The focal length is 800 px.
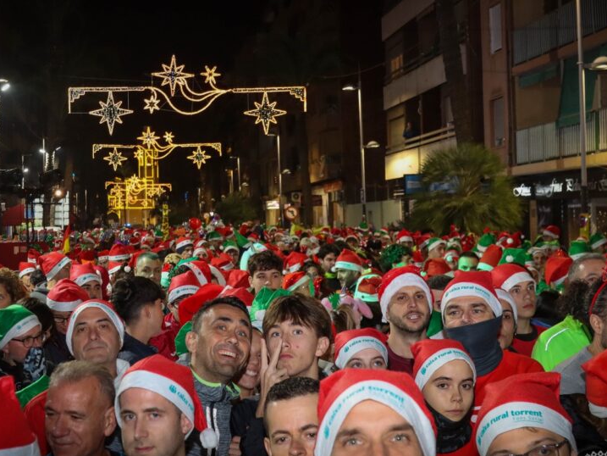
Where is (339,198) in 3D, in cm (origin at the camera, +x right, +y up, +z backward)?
(259, 213, -5874)

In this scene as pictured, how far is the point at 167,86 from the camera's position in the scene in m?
20.1

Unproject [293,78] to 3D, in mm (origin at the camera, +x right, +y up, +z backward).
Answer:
(-552, 8080, -43436)

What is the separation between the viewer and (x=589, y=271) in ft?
25.4

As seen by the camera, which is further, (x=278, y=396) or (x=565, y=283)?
(x=565, y=283)

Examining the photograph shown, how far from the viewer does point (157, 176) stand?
218 feet

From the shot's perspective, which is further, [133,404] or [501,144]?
[501,144]

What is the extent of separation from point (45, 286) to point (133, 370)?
6118 millimetres

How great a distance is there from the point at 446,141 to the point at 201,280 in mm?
29158

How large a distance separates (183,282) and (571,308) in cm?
404

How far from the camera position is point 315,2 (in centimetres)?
6241

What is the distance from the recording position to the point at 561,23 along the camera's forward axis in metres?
26.5

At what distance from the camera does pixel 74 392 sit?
13.5 feet

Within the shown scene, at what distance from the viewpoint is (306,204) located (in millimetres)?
46672

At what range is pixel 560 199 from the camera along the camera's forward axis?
2822 centimetres

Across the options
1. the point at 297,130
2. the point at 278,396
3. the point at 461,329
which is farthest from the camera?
the point at 297,130

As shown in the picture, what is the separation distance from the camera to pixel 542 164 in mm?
28629

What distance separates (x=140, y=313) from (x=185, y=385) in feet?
8.23

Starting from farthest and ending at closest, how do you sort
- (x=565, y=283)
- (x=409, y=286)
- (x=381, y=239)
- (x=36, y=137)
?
(x=36, y=137) > (x=381, y=239) > (x=565, y=283) > (x=409, y=286)

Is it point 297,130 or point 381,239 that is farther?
point 297,130

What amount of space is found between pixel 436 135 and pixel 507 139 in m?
8.01

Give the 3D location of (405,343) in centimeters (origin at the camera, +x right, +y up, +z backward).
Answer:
(76, -87, -609)

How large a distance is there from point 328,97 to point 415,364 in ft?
182
